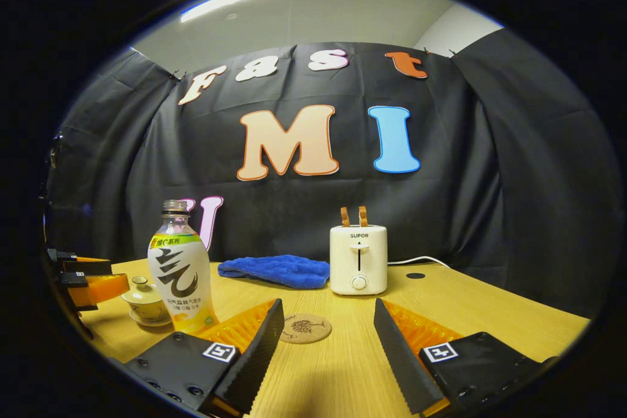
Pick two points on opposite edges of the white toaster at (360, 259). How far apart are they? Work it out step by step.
Physical size ≈ 13.0 cm
Edges: (330, 259), (387, 259)
Apparent size = 387 - 330 = 57 px
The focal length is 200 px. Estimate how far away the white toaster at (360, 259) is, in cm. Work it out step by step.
Depth = focal length · physical size / apparent size = 200 · 13.0 / 57 = 45.6 cm
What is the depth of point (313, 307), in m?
0.370
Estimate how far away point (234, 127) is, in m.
0.697
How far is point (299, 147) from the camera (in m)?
0.680
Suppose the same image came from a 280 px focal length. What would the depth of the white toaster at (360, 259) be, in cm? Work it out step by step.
Depth = focal length · physical size / apparent size = 280 · 13.0 / 57 = 63.9 cm
